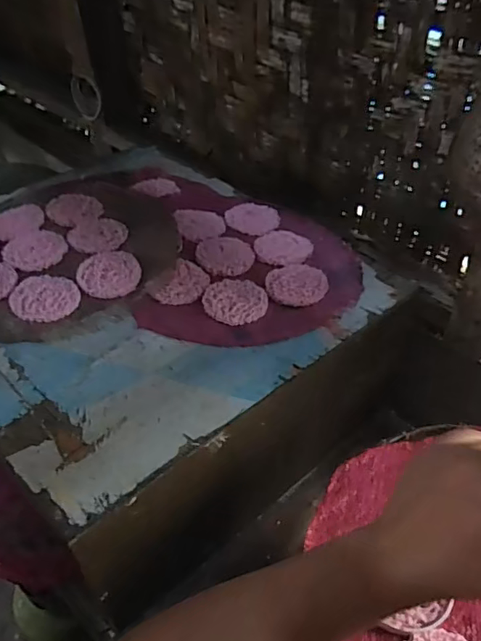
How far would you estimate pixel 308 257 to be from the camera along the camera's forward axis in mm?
753

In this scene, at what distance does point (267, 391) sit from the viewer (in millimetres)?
569

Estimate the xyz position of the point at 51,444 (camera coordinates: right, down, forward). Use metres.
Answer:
(-0.182, 0.124, 0.513)

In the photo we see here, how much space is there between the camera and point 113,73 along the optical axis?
1.281 m

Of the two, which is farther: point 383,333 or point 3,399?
point 383,333

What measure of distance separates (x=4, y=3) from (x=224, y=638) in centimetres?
172.9

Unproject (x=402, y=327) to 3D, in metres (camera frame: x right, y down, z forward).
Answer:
(0.217, 0.014, 0.704)

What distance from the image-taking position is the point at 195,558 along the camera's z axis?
60.3 centimetres

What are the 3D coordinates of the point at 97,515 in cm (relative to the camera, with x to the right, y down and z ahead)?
(-12.6, 17.5, 45.6)

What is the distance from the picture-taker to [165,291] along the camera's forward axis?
27.34 inches

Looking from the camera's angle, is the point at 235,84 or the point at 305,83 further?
the point at 235,84

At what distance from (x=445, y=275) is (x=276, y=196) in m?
0.404

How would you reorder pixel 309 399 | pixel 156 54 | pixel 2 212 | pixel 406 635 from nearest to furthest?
pixel 406 635 → pixel 309 399 → pixel 2 212 → pixel 156 54

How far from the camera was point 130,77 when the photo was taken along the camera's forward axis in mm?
1292

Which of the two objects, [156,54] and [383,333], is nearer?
[383,333]

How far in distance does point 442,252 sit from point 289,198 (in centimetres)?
34.5

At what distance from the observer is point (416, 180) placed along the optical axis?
0.881 metres

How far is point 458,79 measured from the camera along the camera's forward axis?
0.751m

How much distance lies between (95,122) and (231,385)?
968 mm

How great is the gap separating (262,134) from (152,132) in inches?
15.40

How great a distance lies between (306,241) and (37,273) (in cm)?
36.2

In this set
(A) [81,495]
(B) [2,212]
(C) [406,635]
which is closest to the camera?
(C) [406,635]

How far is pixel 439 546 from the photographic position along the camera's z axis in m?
0.249
